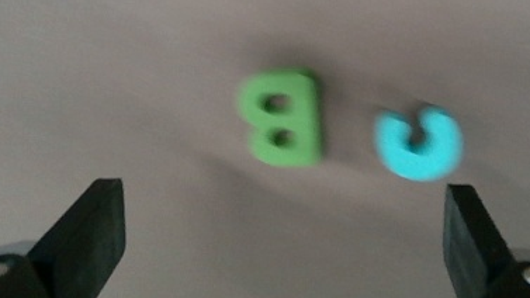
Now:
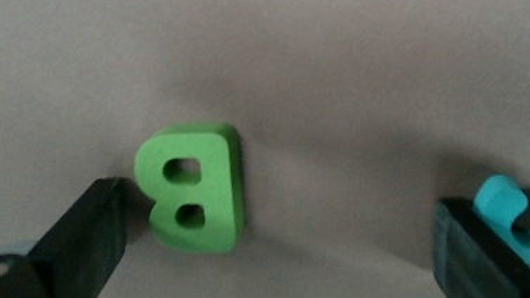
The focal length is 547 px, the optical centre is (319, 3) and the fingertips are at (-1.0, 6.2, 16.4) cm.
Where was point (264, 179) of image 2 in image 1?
[339, 112]
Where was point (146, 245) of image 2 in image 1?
[246, 159]
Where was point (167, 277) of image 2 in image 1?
[262, 188]
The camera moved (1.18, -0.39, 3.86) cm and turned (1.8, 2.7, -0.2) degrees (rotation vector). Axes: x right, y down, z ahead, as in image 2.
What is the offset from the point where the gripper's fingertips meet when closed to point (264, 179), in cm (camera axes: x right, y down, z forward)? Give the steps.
Match in image 1: (339, 112)
Lens distortion: small
Without the rotation = (339, 112) rotated by (-1.8, -2.7, 0.2) degrees = (313, 130)
Shift in x = 313 - 264 = 49 px
Pixels from centre = 313 - 319 = -6 px
Depth = (focal length · move right - pixels from centre · move ahead) / shift = (547 · 1.18 - (-6) · 3.86) / 49 = (645.46 - (-23.16)) / 49 = 668.62 / 49 = 13.6 cm
Right of the camera = (x - centre x) · depth / focal length = (264 - 319) · 13.6 / 547 = -1.4 cm
Down from the camera = (y - centre y) · depth / focal length = (179 - 3) · 13.6 / 547 = 4.4 cm
Offset = (right, down, depth) - fingertips = (-1.4, 4.4, 13.6) - (-1.0, 6.2, 16.4) = (-0.4, -1.8, -2.8) cm
Would the fingertips close on that exact spot? no
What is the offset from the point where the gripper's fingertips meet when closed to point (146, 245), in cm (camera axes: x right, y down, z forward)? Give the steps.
Match in image 1: (246, 159)
Lens distortion: small
Without the rotation = (246, 159) rotated by (-1.8, -2.7, 0.2) degrees = (218, 179)
Shift in x = 218 - 146 = 72 px
Pixels from centre = 218 - 319 = -101 px
Depth = (focal length · move right - pixels from centre · move ahead) / shift = (547 · 1.18 - (-101) · 3.86) / 72 = (645.46 - (-389.86)) / 72 = 1035.32 / 72 = 14.4 cm
Right of the camera = (x - centre x) · depth / focal length = (146 - 319) · 14.4 / 547 = -4.6 cm
Down from the camera = (y - centre y) · depth / focal length = (245 - 3) · 14.4 / 547 = 6.4 cm
Offset = (right, down, depth) - fingertips = (-4.6, 6.4, 14.4) - (-1.0, 6.2, 16.4) = (-3.6, 0.2, -2.0) cm
Would the fingertips close on that exact spot? maybe
